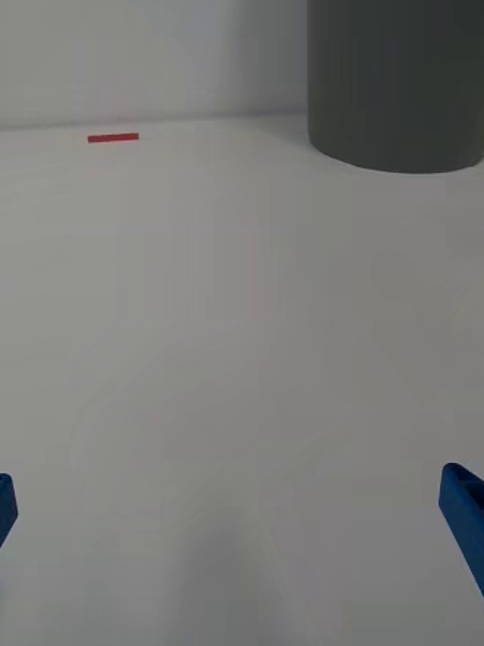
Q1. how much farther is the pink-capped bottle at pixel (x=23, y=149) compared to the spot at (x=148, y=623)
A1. No pink-capped bottle in view, so I can't say.

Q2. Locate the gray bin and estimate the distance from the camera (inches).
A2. (x=431, y=5), 15.3 in

